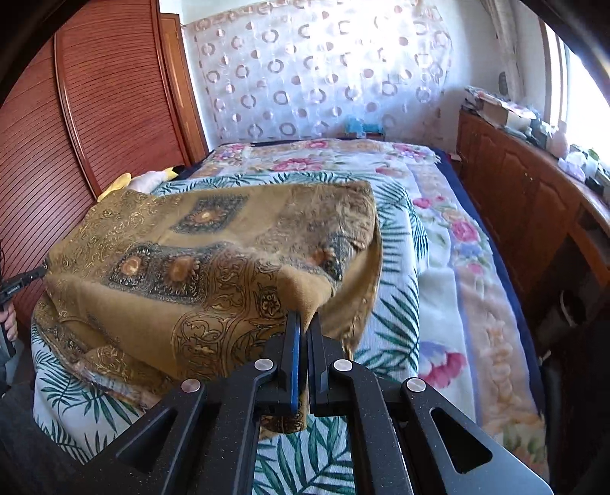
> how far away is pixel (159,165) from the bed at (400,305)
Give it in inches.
53.6 in
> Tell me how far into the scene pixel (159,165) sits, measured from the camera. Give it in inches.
41.4 in
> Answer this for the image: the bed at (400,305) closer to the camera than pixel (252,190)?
yes
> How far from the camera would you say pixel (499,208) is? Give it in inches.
40.4 in
